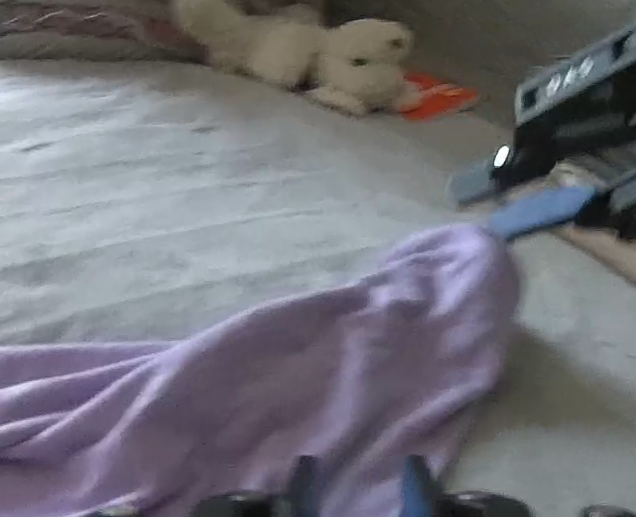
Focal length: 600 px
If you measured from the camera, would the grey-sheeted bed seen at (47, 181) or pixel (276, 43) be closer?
the grey-sheeted bed seen at (47, 181)
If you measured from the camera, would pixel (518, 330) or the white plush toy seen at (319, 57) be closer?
pixel (518, 330)
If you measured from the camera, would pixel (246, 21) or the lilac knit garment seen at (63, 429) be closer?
the lilac knit garment seen at (63, 429)
